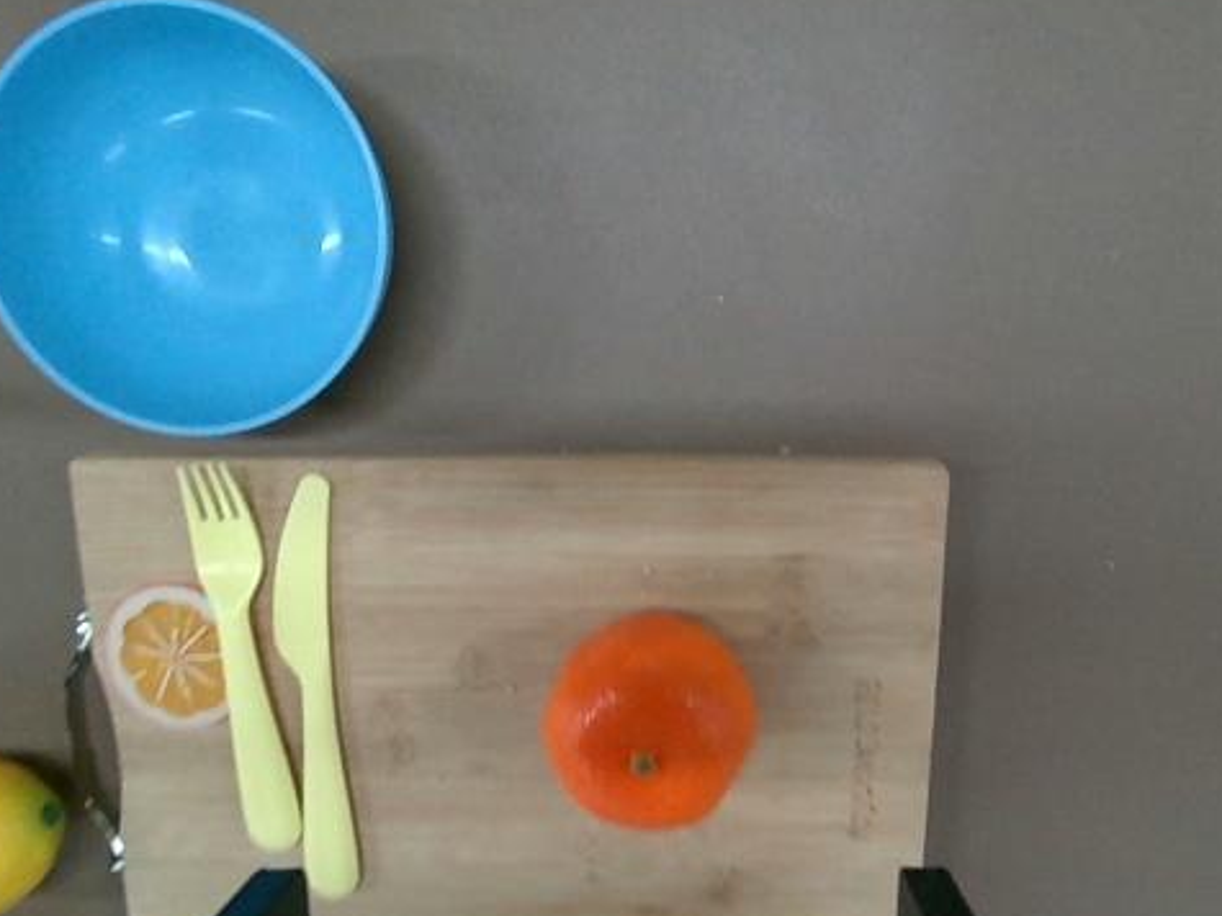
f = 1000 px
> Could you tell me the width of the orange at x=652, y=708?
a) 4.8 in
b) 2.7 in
b
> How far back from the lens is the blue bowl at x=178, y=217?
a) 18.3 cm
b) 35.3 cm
b
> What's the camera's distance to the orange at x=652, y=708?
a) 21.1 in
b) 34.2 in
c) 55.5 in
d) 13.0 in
d
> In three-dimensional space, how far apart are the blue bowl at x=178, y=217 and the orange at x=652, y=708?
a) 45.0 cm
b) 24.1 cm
b
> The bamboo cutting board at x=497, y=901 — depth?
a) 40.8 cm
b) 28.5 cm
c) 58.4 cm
a
